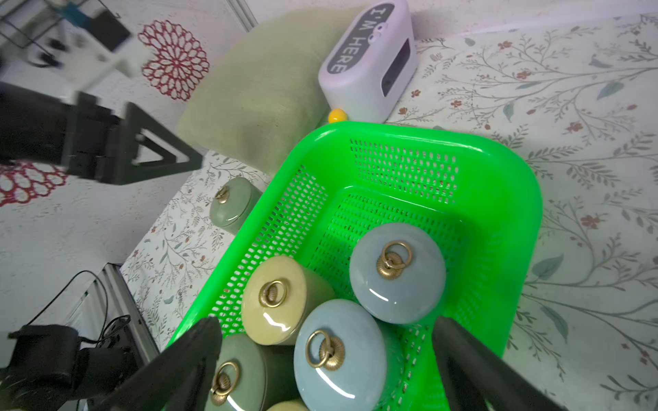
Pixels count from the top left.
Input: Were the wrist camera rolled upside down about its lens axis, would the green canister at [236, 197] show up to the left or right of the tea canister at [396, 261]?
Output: right
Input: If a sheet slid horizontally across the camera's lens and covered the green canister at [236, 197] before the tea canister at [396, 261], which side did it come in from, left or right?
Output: left
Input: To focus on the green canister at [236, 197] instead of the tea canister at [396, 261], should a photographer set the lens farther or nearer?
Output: farther
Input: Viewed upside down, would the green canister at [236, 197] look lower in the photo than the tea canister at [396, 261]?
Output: yes
